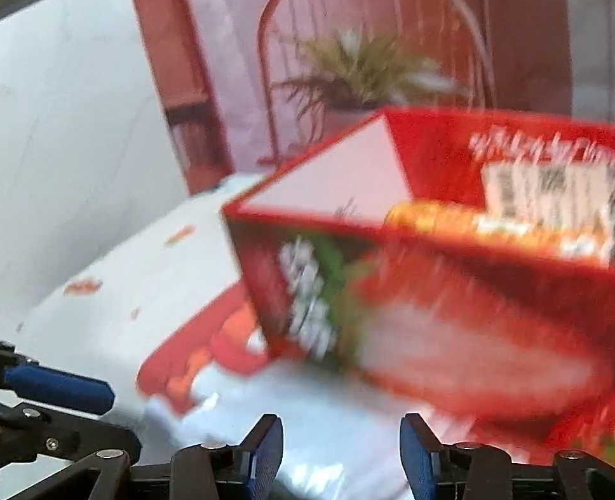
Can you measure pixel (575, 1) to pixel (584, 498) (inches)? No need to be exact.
They're about 23 in apart.
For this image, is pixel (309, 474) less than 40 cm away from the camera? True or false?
true
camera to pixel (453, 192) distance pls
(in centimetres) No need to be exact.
Roughly 44 cm.
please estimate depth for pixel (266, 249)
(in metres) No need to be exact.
That's 0.30 m.
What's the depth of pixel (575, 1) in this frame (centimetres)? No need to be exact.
That's 45 cm.
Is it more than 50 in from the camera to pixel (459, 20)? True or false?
false
